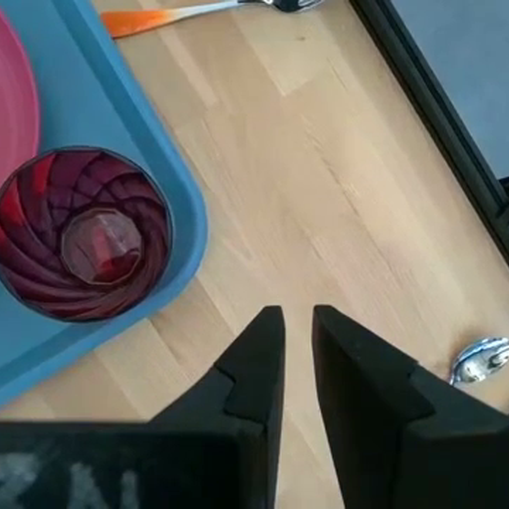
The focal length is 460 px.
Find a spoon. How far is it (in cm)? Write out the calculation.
Location: (484, 358)
Edges: (471, 344), (487, 377)
Size in the image = sqrt((487 - 471)^2 + (377 - 344)^2) = 37 px
Physical size ≈ 3.2 cm
Distance from the camera = focal length * physical size / size in the image = 460 * 3.2 / 37 = 39.8 cm
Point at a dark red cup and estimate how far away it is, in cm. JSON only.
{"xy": [79, 214], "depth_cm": 33.0}
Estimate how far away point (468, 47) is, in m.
1.52
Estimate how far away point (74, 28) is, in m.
0.34
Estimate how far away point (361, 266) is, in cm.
38.5
